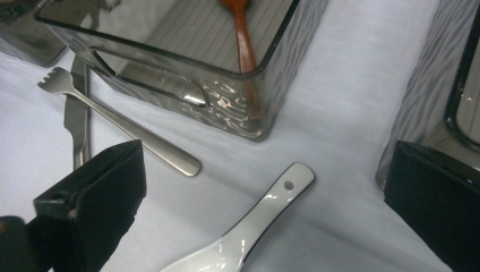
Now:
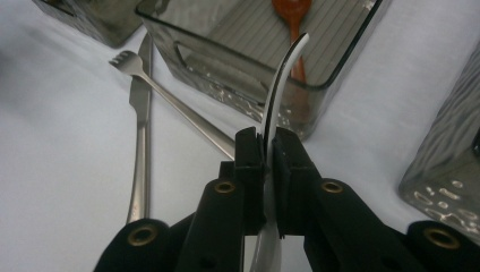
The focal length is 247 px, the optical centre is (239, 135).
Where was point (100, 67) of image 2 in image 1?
[30, 90]
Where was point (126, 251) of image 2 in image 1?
on the gripper
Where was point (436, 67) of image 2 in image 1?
[399, 35]
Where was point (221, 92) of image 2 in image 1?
[160, 98]
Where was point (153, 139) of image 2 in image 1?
hidden
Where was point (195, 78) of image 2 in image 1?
[130, 87]
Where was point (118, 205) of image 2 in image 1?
hidden
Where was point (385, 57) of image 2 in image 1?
[343, 32]
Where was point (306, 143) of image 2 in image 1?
[267, 141]
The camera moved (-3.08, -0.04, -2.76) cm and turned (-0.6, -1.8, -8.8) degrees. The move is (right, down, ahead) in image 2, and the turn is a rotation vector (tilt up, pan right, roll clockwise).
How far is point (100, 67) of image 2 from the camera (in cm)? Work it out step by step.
Match in image 1: (30, 90)
Lens distortion: small
Corrected for the turn = (30, 90) rotated by (0.6, 1.8, 8.8) degrees = (52, 58)
Shift in x = 52 - 100 = -48 px
Pixels from centre = 52 - 239 = -187 px
Depth = (focal length * move right - pixels from centre * move ahead) / shift = (247 * (-3.08) - (-187) * (-2.76)) / (-48) = (-760.76 - 516.12) / (-48) = -1276.88 / (-48) = 26.6 cm
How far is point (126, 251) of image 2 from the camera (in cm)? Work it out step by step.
Match in image 1: it moves with the camera, so can't triangulate
Depth: about 5.2 cm
